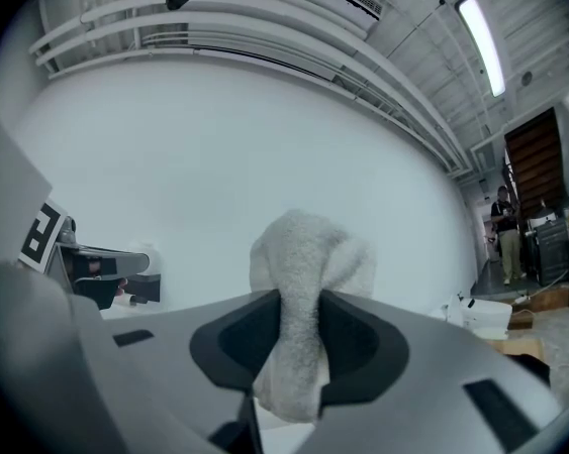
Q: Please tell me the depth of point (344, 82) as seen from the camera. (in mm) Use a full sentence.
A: The depth at point (344, 82) is 961 millimetres.
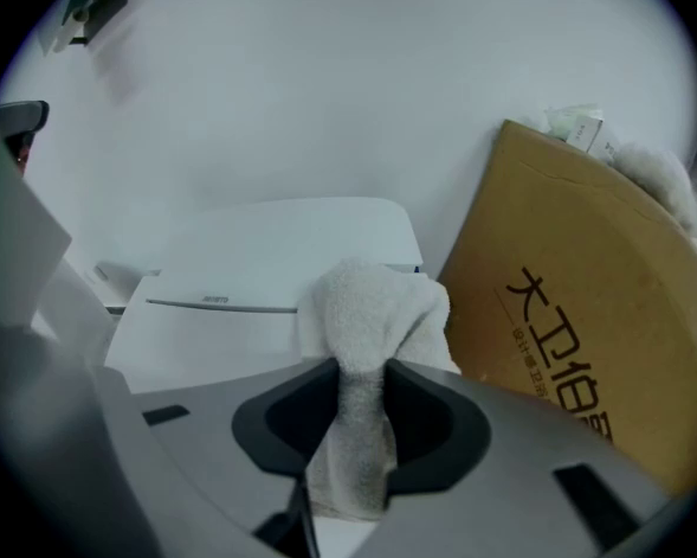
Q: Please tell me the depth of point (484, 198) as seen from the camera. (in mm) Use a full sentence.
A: The depth at point (484, 198) is 310 millimetres.
